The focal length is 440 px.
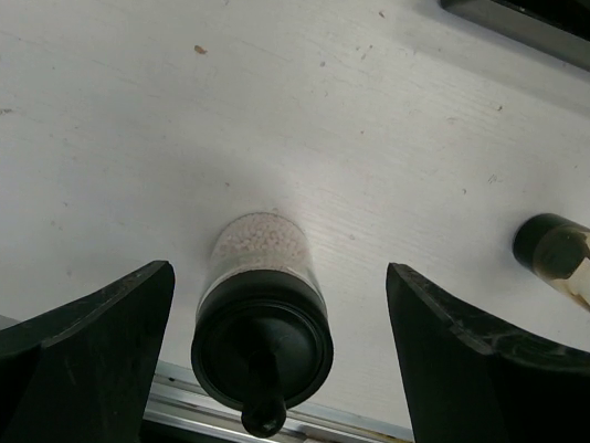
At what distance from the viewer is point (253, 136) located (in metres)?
0.264

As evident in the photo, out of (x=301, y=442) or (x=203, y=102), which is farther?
(x=301, y=442)

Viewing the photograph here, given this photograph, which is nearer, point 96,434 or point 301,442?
point 96,434

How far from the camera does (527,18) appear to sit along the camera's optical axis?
8.26 inches

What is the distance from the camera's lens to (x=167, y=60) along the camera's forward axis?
0.811 ft

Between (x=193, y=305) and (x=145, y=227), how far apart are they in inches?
2.50

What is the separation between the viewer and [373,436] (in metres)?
0.350

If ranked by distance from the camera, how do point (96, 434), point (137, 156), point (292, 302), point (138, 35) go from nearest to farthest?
point (96, 434) → point (292, 302) → point (138, 35) → point (137, 156)

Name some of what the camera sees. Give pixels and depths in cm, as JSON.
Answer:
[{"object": "squat grain-filled bottle", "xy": [263, 317], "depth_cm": 17.5}]

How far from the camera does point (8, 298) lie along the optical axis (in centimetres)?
28.6

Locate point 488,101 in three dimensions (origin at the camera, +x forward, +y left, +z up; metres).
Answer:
(0.267, -0.120, 0.075)

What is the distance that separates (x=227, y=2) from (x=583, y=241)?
0.247 meters

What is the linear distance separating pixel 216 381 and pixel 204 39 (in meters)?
0.183

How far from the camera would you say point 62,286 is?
28.6 cm

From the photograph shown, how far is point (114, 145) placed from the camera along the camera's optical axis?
26.0 centimetres

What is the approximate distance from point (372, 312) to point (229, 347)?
6.12 inches

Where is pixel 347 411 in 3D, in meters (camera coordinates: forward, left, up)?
(0.334, -0.041, -0.147)

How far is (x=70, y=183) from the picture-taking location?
265 millimetres
